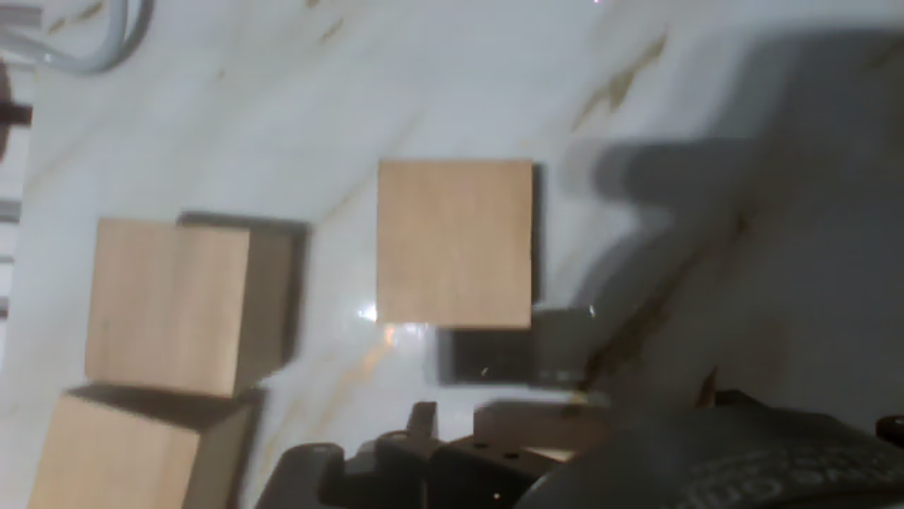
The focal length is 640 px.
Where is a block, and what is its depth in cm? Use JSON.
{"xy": [454, 204], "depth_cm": 23.5}
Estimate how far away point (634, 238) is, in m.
0.290
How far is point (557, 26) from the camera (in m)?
0.291
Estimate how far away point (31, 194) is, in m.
0.302
